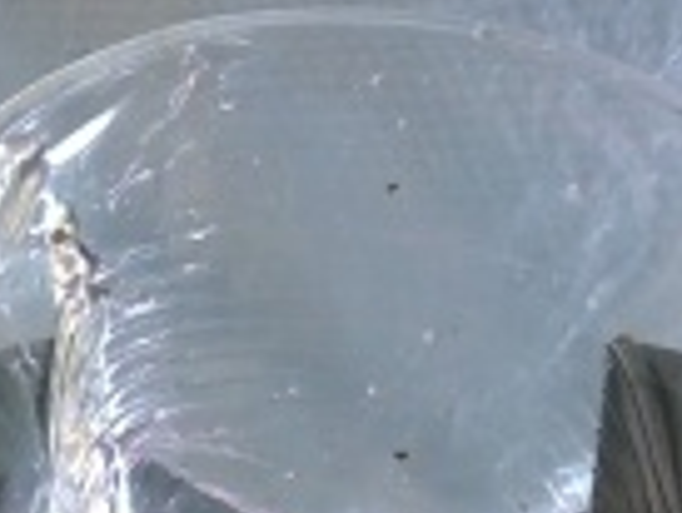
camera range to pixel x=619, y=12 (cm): 15
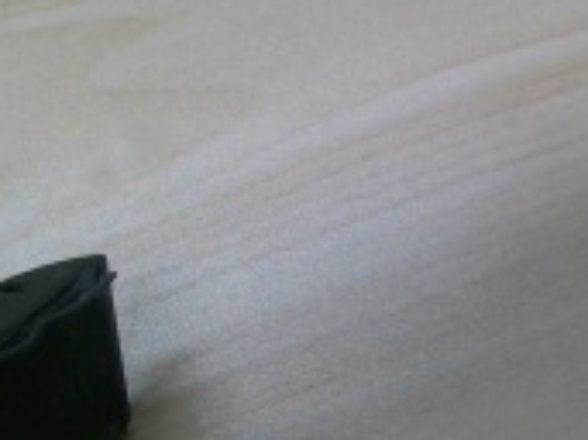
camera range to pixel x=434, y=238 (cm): 11
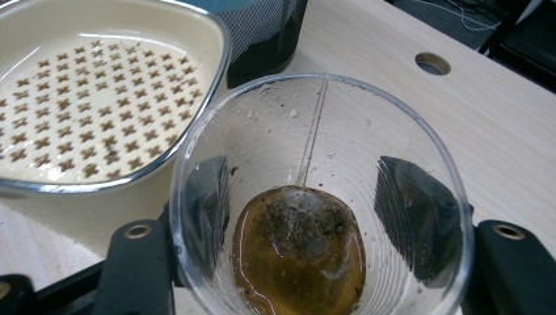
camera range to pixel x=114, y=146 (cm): 15
